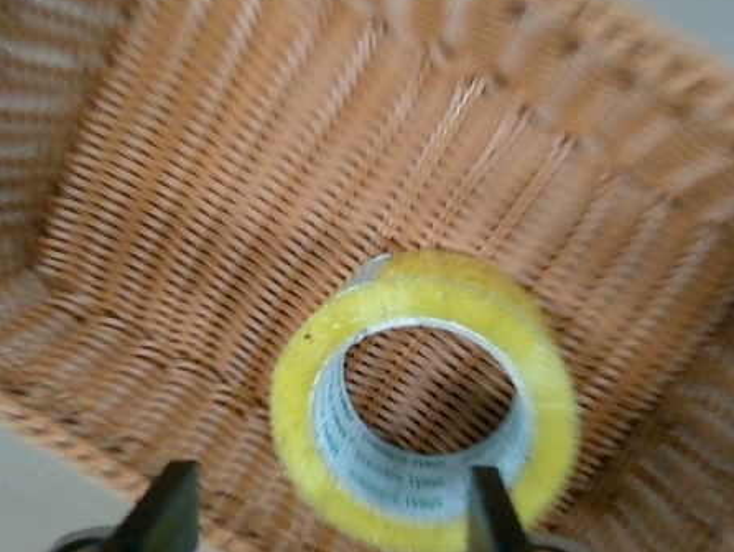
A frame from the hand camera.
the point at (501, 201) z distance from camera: 10.5 in
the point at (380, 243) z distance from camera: 10.9 in
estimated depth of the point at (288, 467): 9.7 in
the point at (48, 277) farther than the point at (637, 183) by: 1.8 in
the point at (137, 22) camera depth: 10.5 in
